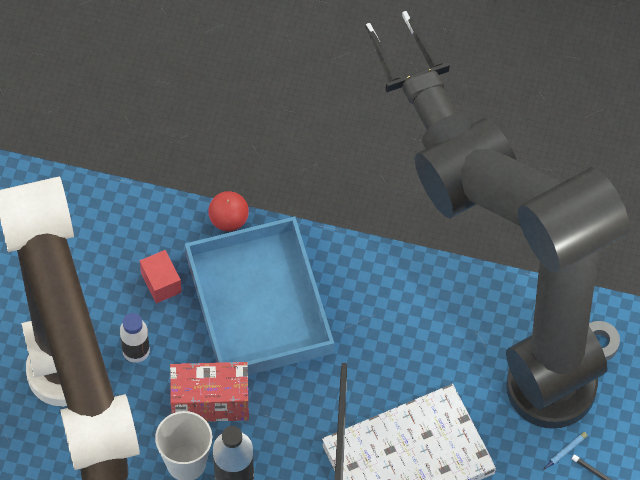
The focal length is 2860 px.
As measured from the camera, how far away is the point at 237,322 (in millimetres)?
4485

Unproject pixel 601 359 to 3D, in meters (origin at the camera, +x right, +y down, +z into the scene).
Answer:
(0.425, 0.181, 4.318)

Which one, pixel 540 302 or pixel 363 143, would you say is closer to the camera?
pixel 540 302

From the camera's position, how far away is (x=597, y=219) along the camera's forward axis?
12.837 ft

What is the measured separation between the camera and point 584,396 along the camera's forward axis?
4398mm

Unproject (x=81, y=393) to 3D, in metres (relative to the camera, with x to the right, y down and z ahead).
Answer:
(-0.324, 0.208, 3.880)

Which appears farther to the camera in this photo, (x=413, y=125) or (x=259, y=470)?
(x=413, y=125)

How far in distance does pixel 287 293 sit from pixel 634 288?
3.640ft

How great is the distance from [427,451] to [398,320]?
23.7 cm

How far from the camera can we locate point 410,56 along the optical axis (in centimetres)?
562.9

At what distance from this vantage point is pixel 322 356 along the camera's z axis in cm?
446.3

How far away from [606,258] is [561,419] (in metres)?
1.095

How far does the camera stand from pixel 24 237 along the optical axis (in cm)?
385.6

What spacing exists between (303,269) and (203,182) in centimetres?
101.0

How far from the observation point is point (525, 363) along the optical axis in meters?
4.293

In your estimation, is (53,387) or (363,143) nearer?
(53,387)

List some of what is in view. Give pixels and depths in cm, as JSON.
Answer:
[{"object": "box", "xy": [211, 390], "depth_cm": 435.2}]

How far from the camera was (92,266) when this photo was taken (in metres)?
4.530
